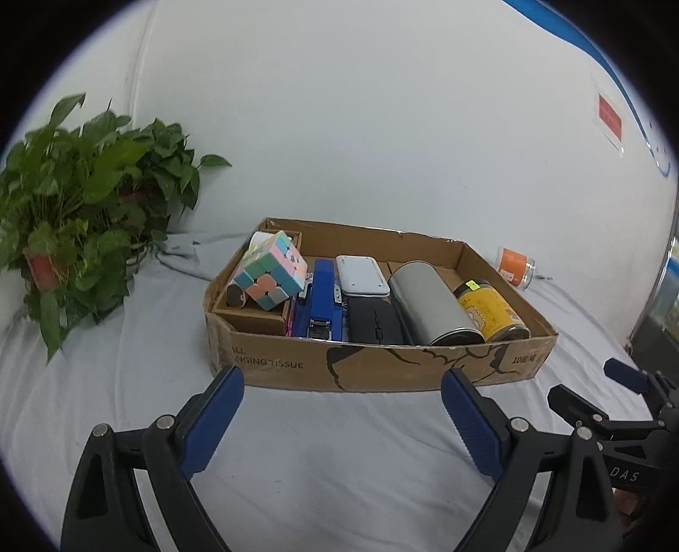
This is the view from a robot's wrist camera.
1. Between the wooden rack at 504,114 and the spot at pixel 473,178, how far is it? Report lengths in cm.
Wooden rack not visible
2. Distance of the blue stapler from the lens? Report lengths in cm.
27.8
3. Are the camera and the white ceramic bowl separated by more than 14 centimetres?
No white ceramic bowl in this image
4. Give an estimate of the distance between the white flat case at 363,276 and the spot at pixel 127,326. Report lengths in cm.
36.4
5. At which pixel can you see the black mouse, and how far away, in cm?
376,325, 28.4 centimetres
